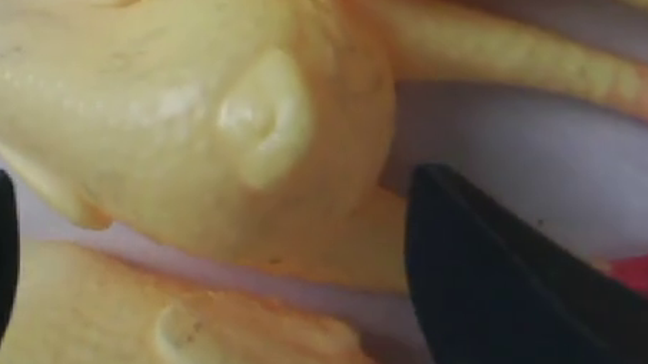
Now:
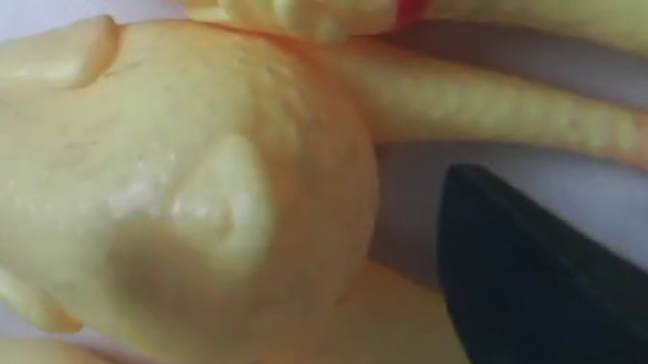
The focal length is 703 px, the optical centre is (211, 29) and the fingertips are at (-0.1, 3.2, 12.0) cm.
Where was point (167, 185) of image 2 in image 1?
[215, 89]
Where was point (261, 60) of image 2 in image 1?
out of view
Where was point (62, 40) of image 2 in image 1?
out of view
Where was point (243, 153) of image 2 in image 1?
[287, 66]
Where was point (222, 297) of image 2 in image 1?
[258, 191]
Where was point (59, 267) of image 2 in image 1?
[104, 160]
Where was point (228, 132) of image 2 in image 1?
[273, 46]
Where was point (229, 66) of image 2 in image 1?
out of view
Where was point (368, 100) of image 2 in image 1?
[393, 37]
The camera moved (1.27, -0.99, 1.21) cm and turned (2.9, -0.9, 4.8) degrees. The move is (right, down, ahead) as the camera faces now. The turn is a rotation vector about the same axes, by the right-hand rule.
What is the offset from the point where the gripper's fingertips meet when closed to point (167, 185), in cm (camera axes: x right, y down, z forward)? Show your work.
Same point in image 1: (215, 89)
Lens distortion: small
With the camera's turn undone = (215, 89) rotated by (-2.9, 0.9, -4.8) degrees = (233, 124)
Shift in x = 233 − 167 = 66 px
Pixels from centre = 233 − 211 = 22 px
Depth = (focal length × move right − pixels from centre × move ahead) / shift = (703 × 1.27 − 22 × 1.21) / 66 = (892.81 − 26.62) / 66 = 866.19 / 66 = 13.1 cm
Right of the camera = (x − centre x) × depth / focal length = (167 − 211) × 13.1 / 703 = -0.8 cm
Down from the camera = (y − centre y) × depth / focal length = (185 − 29) × 13.1 / 703 = 2.9 cm
From the fingertips = (right, down, depth) − fingertips = (-0.8, 2.9, 13.1) − (-0.1, 3.2, 12.0) = (-0.7, -0.3, 1.1) cm
Would the fingertips close on that exact spot? maybe
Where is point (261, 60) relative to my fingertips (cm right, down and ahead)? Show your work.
Same point in image 1: out of view, so can't triangulate
Depth ≈ 15.5 cm
Right of the camera = (x − centre x) × depth / focal length = (261 − 211) × 15.5 / 703 = 1.1 cm
Down from the camera = (y − centre y) × depth / focal length = (60 − 29) × 15.5 / 703 = 0.7 cm
From the fingertips = (right, down, depth) − fingertips = (1.1, 0.7, 15.5) − (-0.1, 3.2, 12.0) = (1.2, -2.5, 3.5) cm
Would the fingertips close on that exact spot? no
